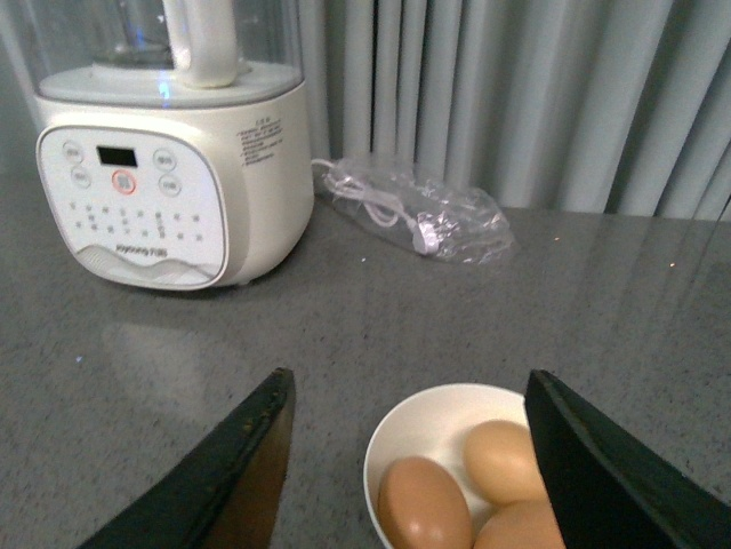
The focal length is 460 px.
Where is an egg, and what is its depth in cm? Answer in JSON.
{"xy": [423, 506], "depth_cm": 20.4}
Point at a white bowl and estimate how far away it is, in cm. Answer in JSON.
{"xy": [430, 423], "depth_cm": 25.6}
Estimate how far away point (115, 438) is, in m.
0.280
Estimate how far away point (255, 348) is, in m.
0.356
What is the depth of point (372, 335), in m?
0.374
